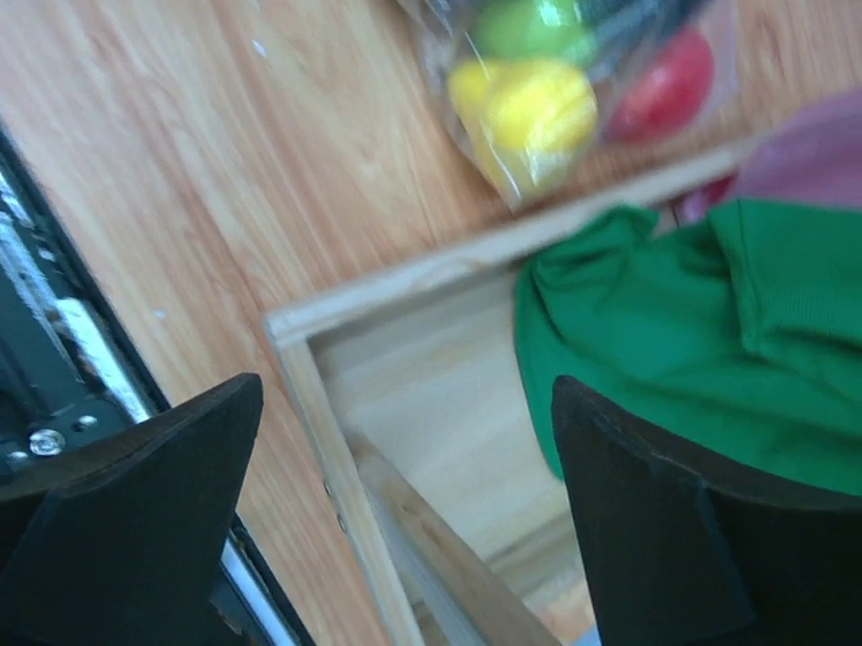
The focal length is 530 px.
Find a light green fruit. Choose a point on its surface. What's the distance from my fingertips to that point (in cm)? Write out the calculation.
Where the fingertips would meet: at (404, 388), depth ≈ 14.9 cm
Light green fruit: at (513, 30), depth ≈ 27.0 cm
Forward = object depth - fingertip depth = 27.0 - 14.9 = 12.1 cm
Right of the fingertips ≈ 5.2 cm
Down from the fingertips ≈ -17.0 cm
Total distance = √(forward² + right² + down²) = √(12.1² + 5.2² + (-17.0)²) = 21.5 cm
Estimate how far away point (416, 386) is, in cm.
34.7
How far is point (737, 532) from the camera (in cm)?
6.1
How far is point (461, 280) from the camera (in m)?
0.357
